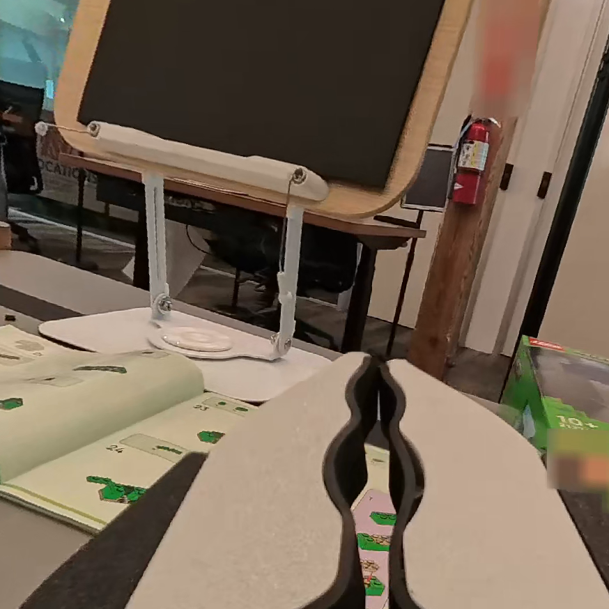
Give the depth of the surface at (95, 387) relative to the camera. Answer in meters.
0.354 m or so.
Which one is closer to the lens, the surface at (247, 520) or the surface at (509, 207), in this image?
I'd say the surface at (247, 520).
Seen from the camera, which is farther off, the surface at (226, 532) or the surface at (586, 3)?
It would be the surface at (586, 3).
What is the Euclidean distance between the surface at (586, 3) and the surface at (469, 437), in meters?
Straight line: 3.981 m.
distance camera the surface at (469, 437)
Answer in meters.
Roughly 0.094 m.
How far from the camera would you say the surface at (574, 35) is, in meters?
I'd say 3.377 m.
